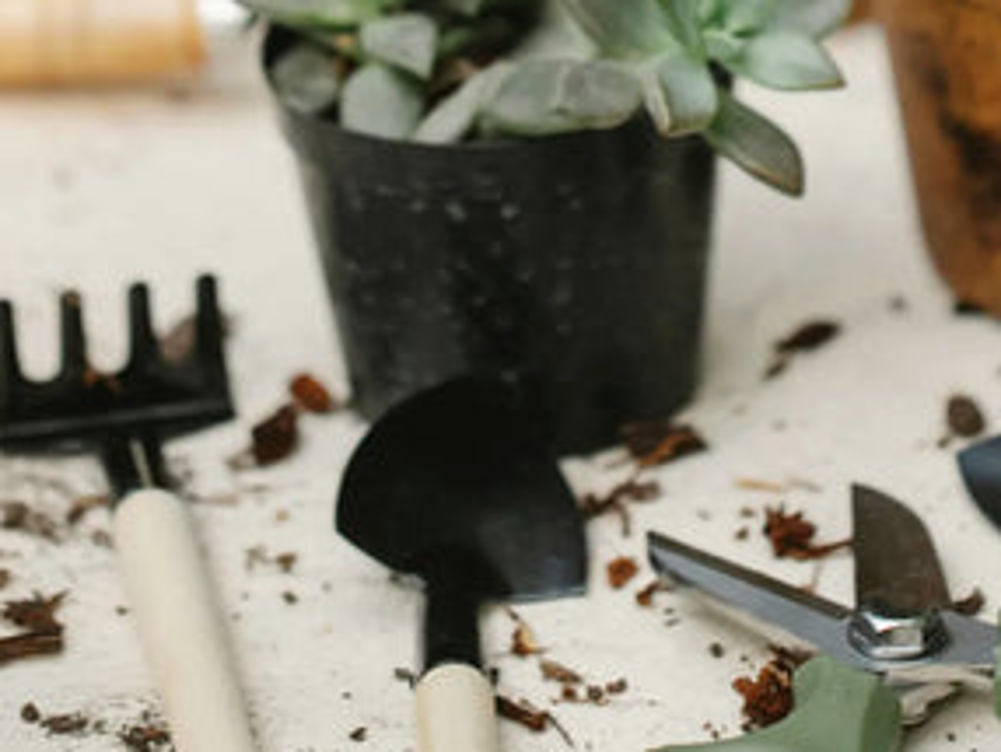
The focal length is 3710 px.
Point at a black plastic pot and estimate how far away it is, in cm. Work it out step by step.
Position in the image: (516, 267)
Edges: (309, 218), (701, 306)
Size in the image = √((701 − 309)² + (306 − 218)²) = 402 px
Actual size ≈ 8.5 cm
Distance from the camera = focal length × actual size / size in the image = 3710 × 8.5 / 402 = 78.4 cm
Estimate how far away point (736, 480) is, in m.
0.796
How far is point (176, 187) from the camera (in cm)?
91.1
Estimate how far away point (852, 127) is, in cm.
94.1
